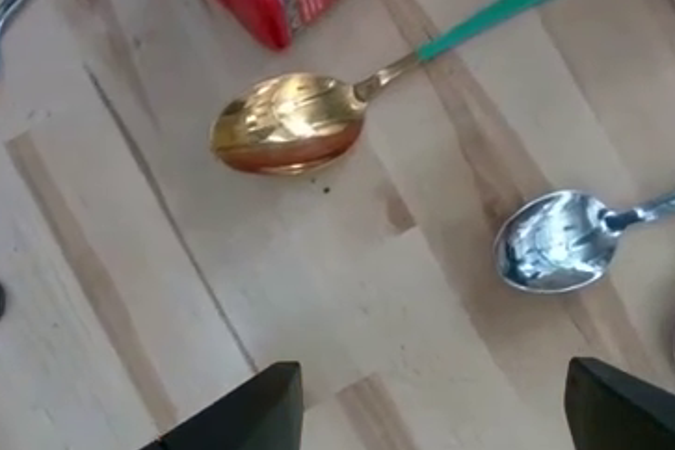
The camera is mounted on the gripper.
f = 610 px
[request] the gold spoon @ [285, 127] relative to the jaws, all three axes please
[reply] Should be 49 millimeters to the left, 33 millimeters up and 133 millimeters forward.
